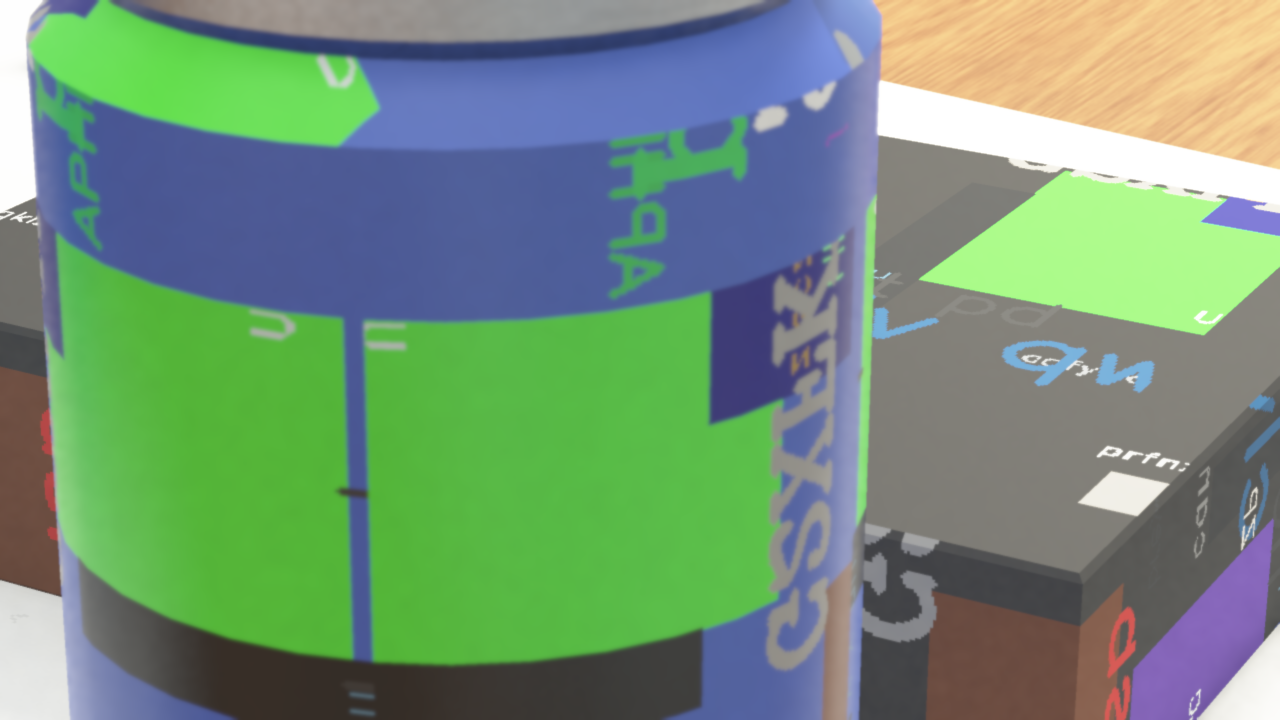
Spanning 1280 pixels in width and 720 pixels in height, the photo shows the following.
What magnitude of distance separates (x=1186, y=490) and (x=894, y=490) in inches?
1.32

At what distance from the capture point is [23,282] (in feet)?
1.401

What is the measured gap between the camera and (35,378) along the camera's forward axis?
0.413 m

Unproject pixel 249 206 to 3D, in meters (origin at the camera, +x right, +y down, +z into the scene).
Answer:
(-0.028, -0.011, 0.236)

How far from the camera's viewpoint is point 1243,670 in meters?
0.408

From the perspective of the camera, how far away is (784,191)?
0.245 meters

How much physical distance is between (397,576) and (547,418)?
0.017 meters

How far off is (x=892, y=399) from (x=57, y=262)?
6.19 inches

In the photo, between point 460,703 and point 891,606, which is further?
point 891,606

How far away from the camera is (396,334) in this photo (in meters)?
0.237

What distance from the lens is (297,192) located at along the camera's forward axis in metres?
0.234

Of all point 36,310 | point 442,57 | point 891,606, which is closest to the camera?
point 442,57

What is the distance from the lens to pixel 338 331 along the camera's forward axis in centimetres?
23.8

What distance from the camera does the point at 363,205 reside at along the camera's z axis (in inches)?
9.19

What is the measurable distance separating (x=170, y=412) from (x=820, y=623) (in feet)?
0.180

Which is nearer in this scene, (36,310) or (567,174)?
(567,174)

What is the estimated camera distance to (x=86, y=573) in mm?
262

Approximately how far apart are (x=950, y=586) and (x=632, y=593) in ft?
0.375

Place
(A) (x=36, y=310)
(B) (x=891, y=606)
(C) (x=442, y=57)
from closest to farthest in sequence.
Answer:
1. (C) (x=442, y=57)
2. (B) (x=891, y=606)
3. (A) (x=36, y=310)

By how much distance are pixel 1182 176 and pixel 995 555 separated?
0.790ft

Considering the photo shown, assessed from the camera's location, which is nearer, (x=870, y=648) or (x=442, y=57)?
(x=442, y=57)

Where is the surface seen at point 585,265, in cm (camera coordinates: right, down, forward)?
(-0.4, -0.7, 23.7)

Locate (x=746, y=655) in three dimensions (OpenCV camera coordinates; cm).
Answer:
(0.8, 2.3, 25.7)
